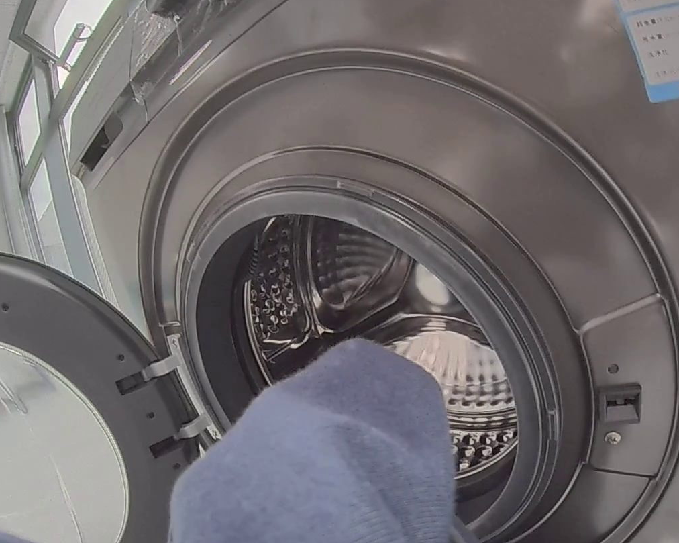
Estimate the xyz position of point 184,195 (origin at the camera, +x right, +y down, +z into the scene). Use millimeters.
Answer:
(-127, -62, 270)

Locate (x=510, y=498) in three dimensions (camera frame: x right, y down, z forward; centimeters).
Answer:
(10.7, 14.5, 18.1)

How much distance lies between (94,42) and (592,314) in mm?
2400

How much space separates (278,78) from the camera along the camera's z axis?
18.7 cm

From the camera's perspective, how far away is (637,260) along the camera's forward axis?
0.383 ft

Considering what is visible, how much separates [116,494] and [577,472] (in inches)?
16.62

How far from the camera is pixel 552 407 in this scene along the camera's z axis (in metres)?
0.156

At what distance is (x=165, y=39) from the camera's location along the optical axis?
21.4 centimetres

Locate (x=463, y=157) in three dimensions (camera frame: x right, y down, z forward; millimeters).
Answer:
(57, -53, 151)

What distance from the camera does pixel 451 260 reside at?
164 millimetres

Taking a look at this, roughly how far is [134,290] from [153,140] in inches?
7.07

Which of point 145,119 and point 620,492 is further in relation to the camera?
point 145,119

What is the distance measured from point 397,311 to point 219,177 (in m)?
0.361

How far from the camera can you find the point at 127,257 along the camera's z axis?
34.8 centimetres

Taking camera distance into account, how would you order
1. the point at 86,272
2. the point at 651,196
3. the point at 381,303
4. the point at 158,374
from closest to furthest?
the point at 651,196, the point at 158,374, the point at 381,303, the point at 86,272

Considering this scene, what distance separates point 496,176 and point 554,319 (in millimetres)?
74

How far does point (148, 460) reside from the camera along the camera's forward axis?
12.41 inches

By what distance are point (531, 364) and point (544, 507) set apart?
0.362 feet

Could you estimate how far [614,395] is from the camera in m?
0.137

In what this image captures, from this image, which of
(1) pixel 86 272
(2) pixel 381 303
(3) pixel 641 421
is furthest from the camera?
(1) pixel 86 272

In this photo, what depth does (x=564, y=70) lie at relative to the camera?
0.111m

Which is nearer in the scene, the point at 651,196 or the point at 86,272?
the point at 651,196

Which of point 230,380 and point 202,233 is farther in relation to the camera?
point 230,380
